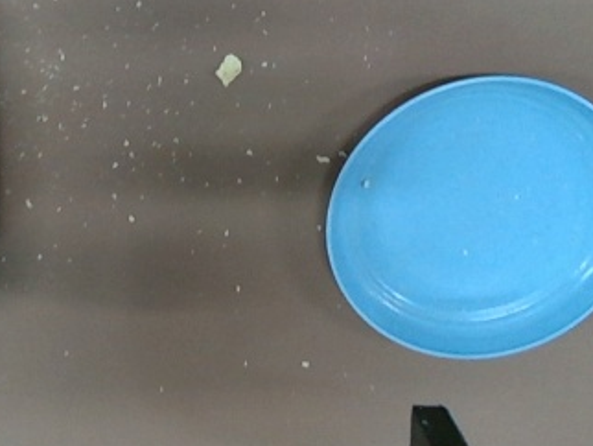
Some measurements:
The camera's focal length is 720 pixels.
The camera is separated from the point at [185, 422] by 21.8 inches.
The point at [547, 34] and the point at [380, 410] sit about 11.6 inches from each other.
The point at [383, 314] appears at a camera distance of 19.5 inches.
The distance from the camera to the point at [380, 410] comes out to 21.7 inches.
